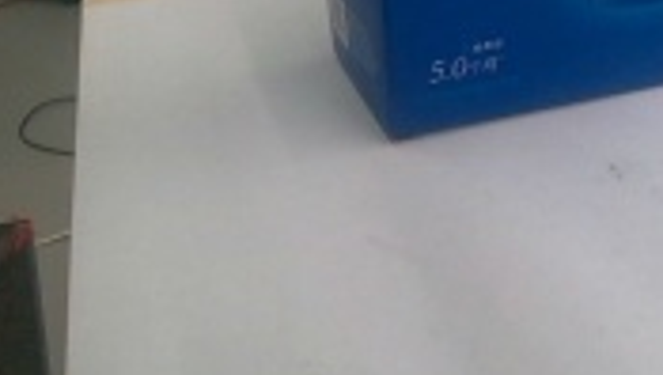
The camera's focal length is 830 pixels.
For this image, determine the depth of the spot at pixel (630, 301).
Answer:
The z-distance from the camera to the spot at pixel (630, 301) is 10.2 inches.
Kindly provide the distance between the spot at pixel (240, 361) and the spot at pixel (58, 54).
Answer:
From the spot at pixel (240, 361) to the spot at pixel (58, 54) it is 83.3 inches.
Which is nearest the camera out of the spot at pixel (107, 160) and the spot at pixel (376, 274)?
Answer:
From the camera's viewpoint, the closer of the spot at pixel (107, 160) and the spot at pixel (376, 274) is the spot at pixel (376, 274).
